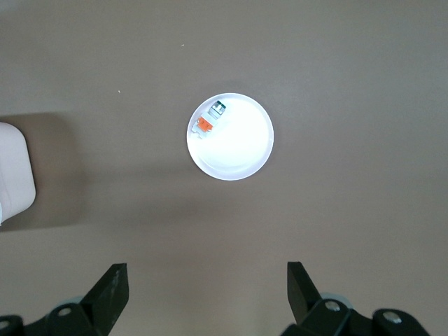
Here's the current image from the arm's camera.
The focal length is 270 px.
Can you confirm the white plate @ (236, 147) lies to the right of the end effector? Write 1 for yes and 0 for no.

1

How far should I advance the hand so its fingertips are level with the white plate @ (236, 147)? Use a full sentence.

The forward distance from the fingertips along the gripper's pointing direction to the white plate @ (236, 147) is 0.438 m.

Which way, up or down in its own camera frame, should the end effector shift to point directly at the white plate @ (236, 147)? Use a full sentence.

In the wrist camera frame, the gripper points at the white plate @ (236, 147) by going up.

